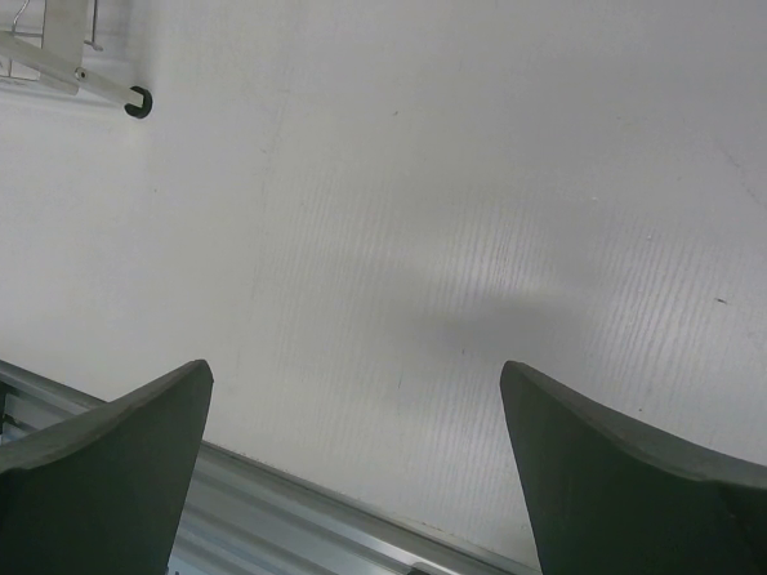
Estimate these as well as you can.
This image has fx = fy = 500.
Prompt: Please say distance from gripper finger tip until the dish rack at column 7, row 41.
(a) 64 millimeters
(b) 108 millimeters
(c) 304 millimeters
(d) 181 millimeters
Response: (c)

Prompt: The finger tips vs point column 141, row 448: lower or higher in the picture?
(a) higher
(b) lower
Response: (a)

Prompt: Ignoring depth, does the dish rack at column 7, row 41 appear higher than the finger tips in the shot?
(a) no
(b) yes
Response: (b)

